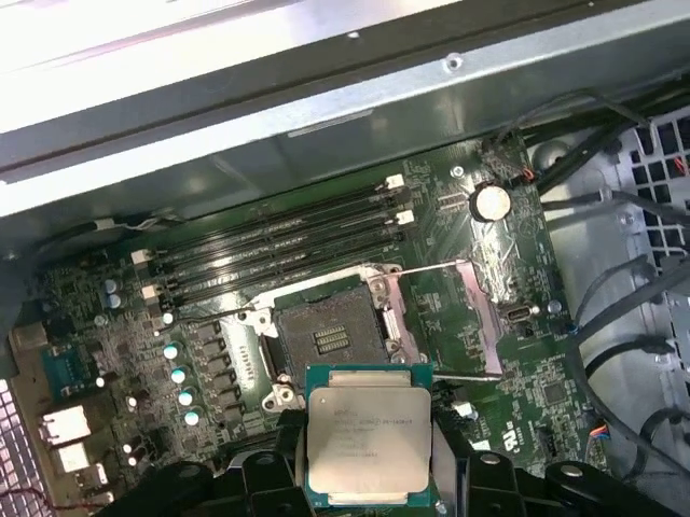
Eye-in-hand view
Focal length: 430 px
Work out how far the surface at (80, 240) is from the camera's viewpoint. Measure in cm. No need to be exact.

22 centimetres

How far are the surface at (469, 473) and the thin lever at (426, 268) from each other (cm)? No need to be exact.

16 centimetres

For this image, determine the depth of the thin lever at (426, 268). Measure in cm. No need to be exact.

26 centimetres

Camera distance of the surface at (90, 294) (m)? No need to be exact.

0.26 metres

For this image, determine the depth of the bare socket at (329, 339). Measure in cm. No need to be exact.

26 centimetres

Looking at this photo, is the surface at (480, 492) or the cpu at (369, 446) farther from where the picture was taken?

the cpu at (369, 446)

